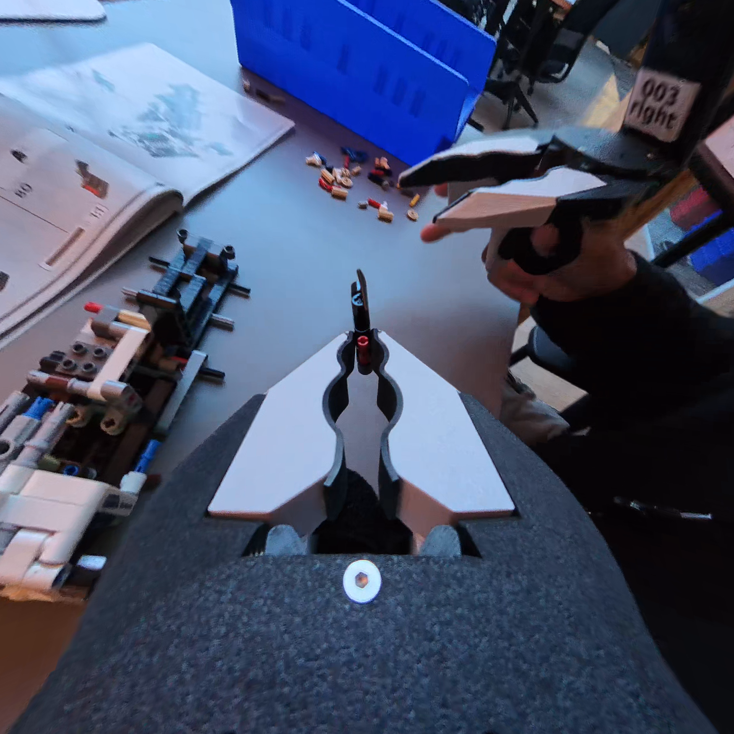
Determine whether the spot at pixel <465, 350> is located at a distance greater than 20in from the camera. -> no
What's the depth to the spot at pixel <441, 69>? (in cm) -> 30.8cm.
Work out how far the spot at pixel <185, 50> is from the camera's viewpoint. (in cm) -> Looks like 36.1cm.
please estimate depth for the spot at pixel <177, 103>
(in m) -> Approximately 0.309m.
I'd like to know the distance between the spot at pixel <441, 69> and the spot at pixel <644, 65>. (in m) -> They're about 0.194m apart.
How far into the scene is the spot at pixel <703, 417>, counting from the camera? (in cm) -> Its depth is about 23.8cm.
